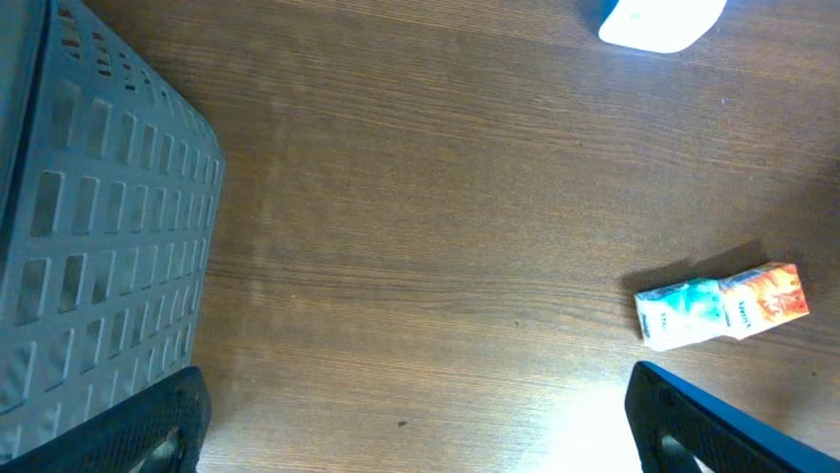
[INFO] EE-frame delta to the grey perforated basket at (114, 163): 15.7 cm left, then 1.1 cm up, then 13.9 cm forward
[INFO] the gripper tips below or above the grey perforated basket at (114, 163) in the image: below
